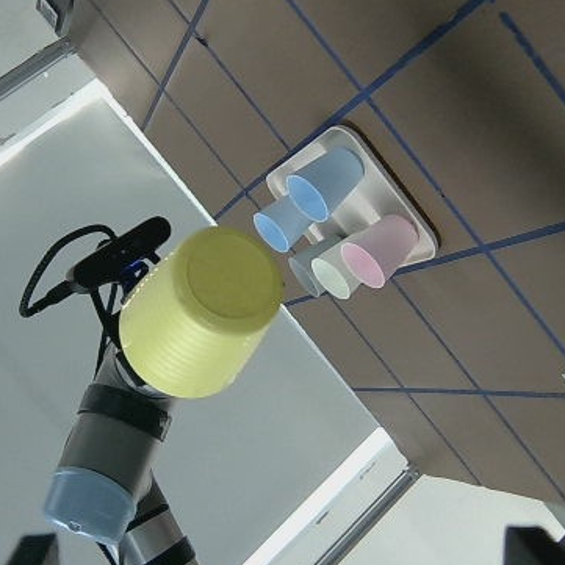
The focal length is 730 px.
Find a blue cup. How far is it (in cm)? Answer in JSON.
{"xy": [280, 223], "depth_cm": 110.1}
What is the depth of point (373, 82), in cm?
84.4
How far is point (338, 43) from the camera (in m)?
0.846
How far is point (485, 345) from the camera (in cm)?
104.0
